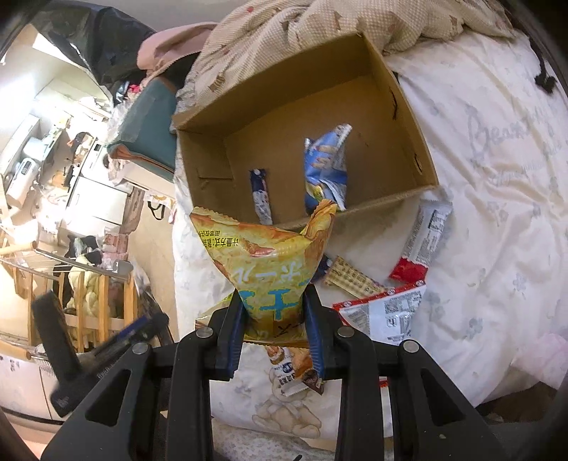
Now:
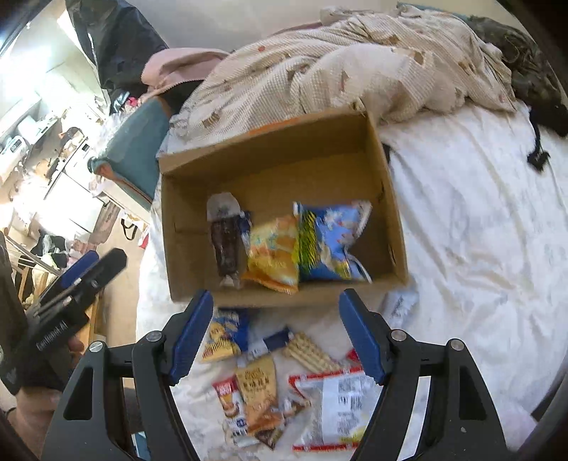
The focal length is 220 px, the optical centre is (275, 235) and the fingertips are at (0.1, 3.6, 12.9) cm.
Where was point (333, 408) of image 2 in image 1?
[382, 330]
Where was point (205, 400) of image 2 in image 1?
[250, 350]
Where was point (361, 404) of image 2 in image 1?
[411, 324]
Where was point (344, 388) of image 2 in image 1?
[391, 309]
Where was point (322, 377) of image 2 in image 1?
[367, 301]
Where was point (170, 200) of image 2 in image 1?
[190, 151]
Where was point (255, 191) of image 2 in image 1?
[270, 131]
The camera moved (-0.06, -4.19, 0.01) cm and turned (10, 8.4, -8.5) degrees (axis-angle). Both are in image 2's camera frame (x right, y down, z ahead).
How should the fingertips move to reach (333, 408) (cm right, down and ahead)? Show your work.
Match in image 1: (382, 330)
Lens distortion: too large to triangulate
Estimated depth ≈ 15.8 cm
Right of the camera ≈ 5.7 cm
Down from the camera ≈ 16.8 cm
From the fingertips = (right, down, depth) − fingertips = (5.7, 16.8, 15.8) − (0.1, 3.6, 12.9) = (5.6, 13.2, 2.9) cm
Between the fingers? no
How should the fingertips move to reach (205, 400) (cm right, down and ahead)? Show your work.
Match in image 1: (250, 350)
Lens distortion: too large to triangulate
Estimated depth ≈ 24.7 cm
Right of the camera ≈ -10.4 cm
Down from the camera ≈ 24.8 cm
From the fingertips = (right, down, depth) − fingertips = (-10.4, 24.8, 24.7) − (0.1, 3.6, 12.9) = (-10.5, 21.2, 11.8) cm
Between the fingers? no
